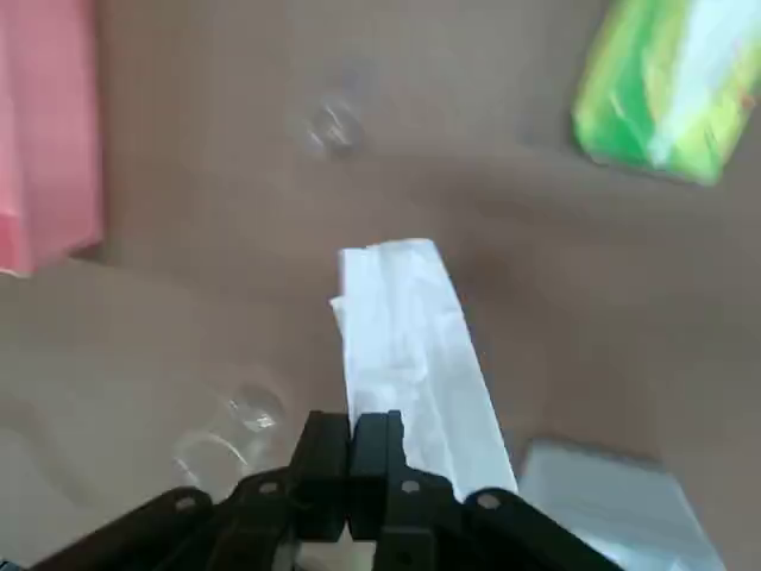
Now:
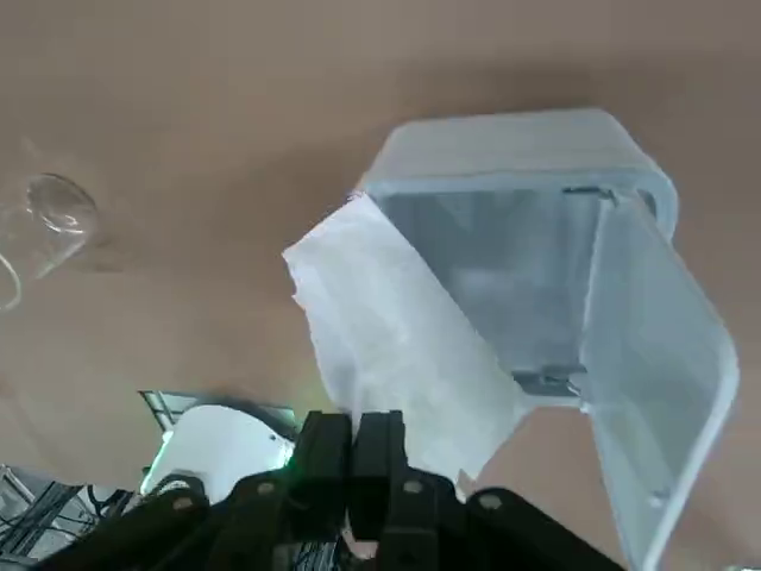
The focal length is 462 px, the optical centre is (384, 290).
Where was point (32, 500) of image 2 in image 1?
out of view
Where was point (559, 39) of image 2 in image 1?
[649, 427]
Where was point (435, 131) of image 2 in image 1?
[569, 466]
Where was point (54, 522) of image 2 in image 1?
out of view
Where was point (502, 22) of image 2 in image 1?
[618, 409]
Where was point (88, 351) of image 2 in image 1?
hidden
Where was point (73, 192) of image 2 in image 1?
[271, 401]
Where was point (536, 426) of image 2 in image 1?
out of view
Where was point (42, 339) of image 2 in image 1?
[162, 481]
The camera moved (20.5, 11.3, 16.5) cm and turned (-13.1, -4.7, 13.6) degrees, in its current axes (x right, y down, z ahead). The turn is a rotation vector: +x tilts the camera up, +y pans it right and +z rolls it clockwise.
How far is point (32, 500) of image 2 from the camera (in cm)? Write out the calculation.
In image 1: out of view, so can't triangulate
Estimated depth ≈ 132.5 cm
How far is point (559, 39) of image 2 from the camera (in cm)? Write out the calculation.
In image 1: (649, 427)
Lens distortion: small
Without the rotation = (649, 427) rotated by (13.1, 4.7, -13.6) degrees = (707, 251)
Disparity in y = 251 - 39 = 212 px
Pixels from centre = 251 - 290 = -39 px
Depth = (focal length * move down - pixels from centre * move ahead) / disparity = (462 * 11.3 - (-39) * 16.5) / 212 = (5220.6 - (-643.5)) / 212 = 5864.1 / 212 = 27.7 cm
